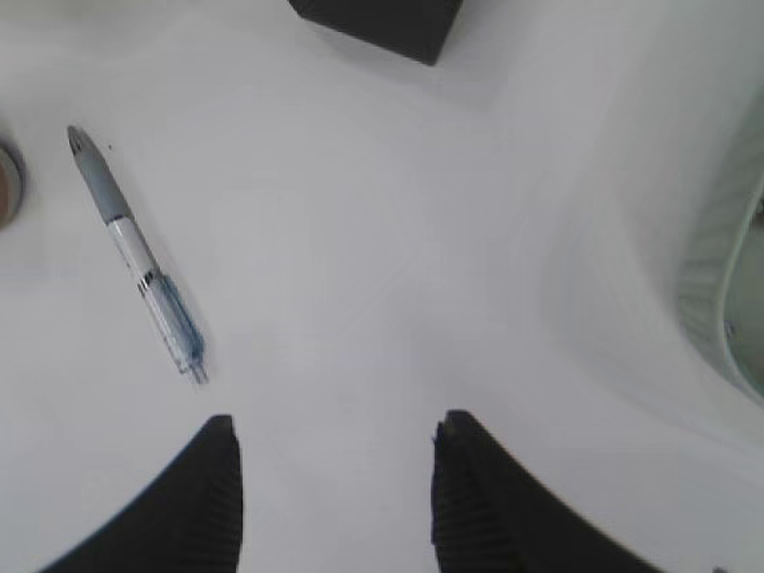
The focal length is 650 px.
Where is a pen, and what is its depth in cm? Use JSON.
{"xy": [175, 325], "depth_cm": 32.2}
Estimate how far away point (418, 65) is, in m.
0.304
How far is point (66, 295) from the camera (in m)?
0.343
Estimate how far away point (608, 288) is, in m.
0.288
